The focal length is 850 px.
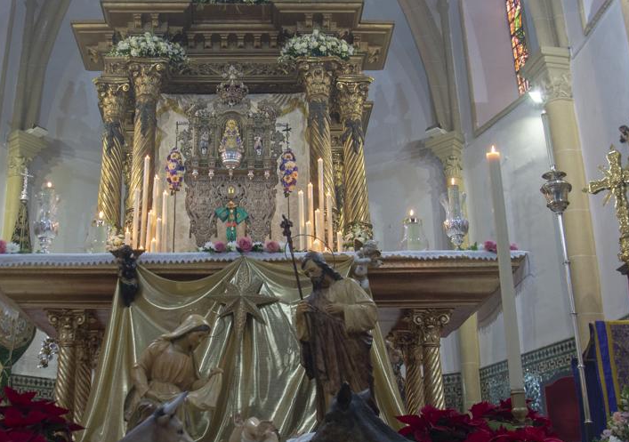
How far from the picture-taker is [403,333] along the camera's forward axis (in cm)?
989

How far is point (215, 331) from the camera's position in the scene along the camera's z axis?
7.62m

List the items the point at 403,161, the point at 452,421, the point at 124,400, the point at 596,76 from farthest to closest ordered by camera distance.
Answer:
the point at 403,161 > the point at 596,76 > the point at 124,400 > the point at 452,421

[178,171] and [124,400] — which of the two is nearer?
[124,400]

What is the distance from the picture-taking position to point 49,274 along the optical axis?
28.2 feet

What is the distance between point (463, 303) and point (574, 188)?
18.5ft

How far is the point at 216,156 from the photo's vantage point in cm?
1186

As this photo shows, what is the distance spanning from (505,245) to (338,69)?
309 inches

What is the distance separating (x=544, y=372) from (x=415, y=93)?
759 cm

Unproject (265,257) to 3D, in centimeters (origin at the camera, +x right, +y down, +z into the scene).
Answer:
(-50, 37, 870)

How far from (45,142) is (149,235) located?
7528mm

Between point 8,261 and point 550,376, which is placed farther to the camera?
point 550,376

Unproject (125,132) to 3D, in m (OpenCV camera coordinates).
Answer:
(-2.76, -1.30, 12.25)

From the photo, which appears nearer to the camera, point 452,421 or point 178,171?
point 452,421

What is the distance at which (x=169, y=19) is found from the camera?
495 inches

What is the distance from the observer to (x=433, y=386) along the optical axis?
9.57m

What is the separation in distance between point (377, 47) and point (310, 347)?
26.8 ft

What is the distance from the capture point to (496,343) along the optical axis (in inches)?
653

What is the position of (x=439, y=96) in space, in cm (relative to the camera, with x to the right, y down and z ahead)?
(271, -271, 1870)

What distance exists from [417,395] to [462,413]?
4806 millimetres

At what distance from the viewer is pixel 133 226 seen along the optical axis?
438 inches

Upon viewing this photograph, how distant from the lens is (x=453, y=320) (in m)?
10.2

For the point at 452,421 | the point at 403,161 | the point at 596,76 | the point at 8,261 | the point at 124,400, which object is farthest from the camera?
the point at 403,161
